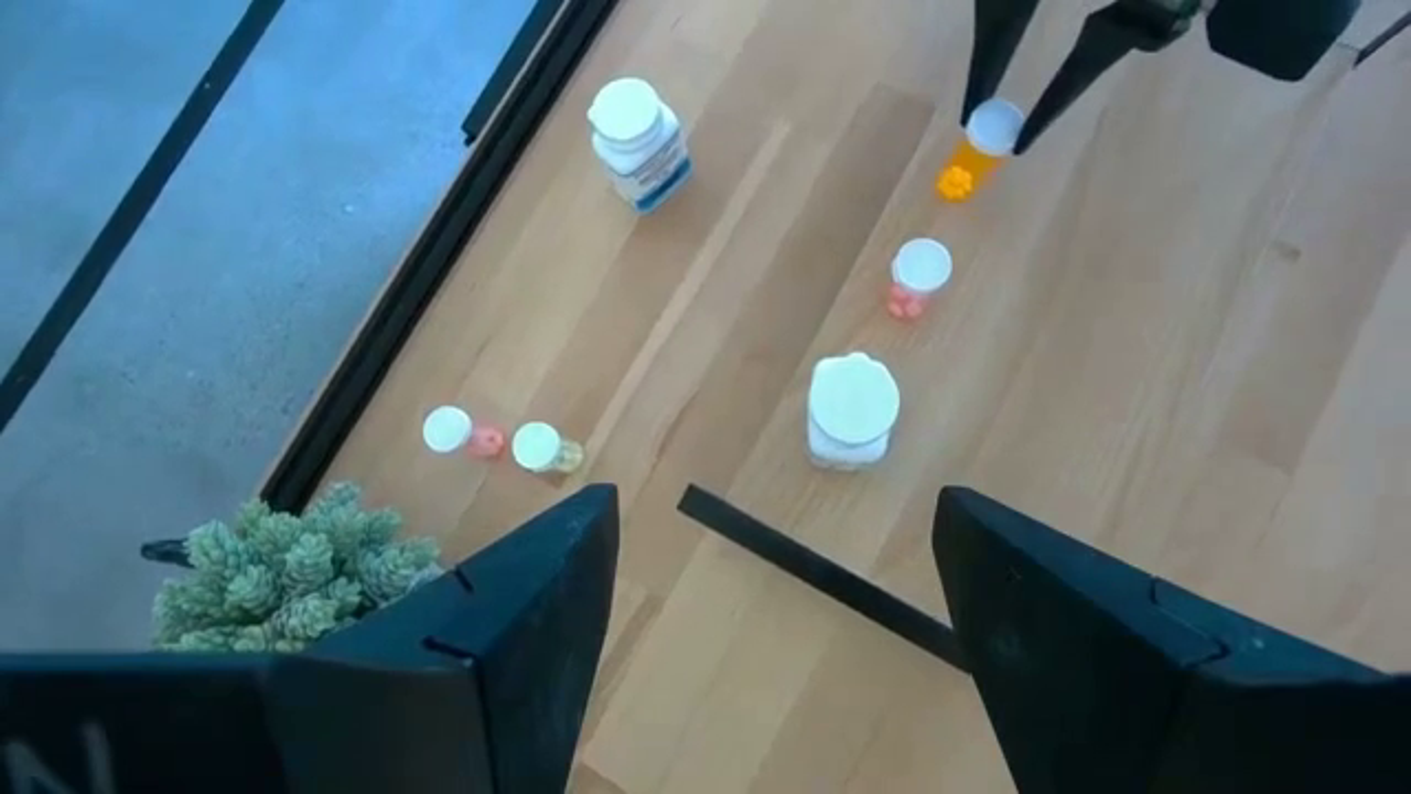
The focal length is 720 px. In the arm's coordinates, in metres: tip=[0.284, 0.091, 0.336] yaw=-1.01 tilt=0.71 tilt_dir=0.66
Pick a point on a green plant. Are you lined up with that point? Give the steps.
Green plant: pixel (287, 563)
Spot straight below the gripper: (780, 635)
Offset right in the image: about -0.230 m
Offset up in the image: about 0.027 m
Image right, in the arm's axes = (cos(yaw), sin(yaw)) = (cos(-1.01), sin(-1.01)) = (0.532, -0.847)
Image up, in the arm's axes = (-sin(yaw), cos(yaw)) = (0.847, 0.532)
Move = offset right * image right + offset up * image up = -0.230 * (0.532, -0.847) + 0.027 * (0.847, 0.532) = (-0.099, 0.209) m
Target = tip + move = (0.284, 0.091) + (-0.099, 0.209) = (0.185, 0.300) m
Length of the move = sqrt((-0.099)^2 + 0.209^2) = 0.231 m
Lined up (within 0.02 m)? 0.231 >= 0.02, so no
